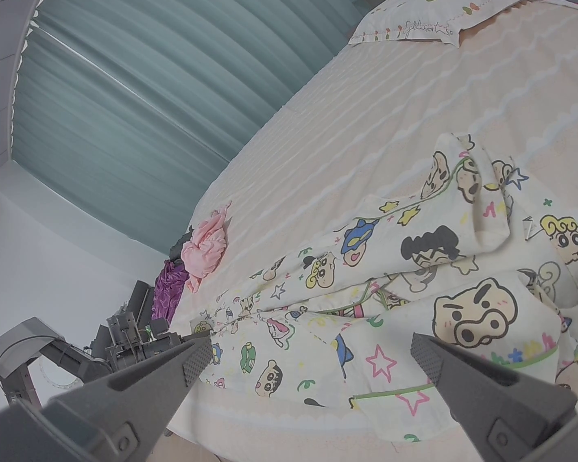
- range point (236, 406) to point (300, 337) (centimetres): 16.1
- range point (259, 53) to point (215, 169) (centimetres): 98.8
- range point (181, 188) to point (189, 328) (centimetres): 169.8
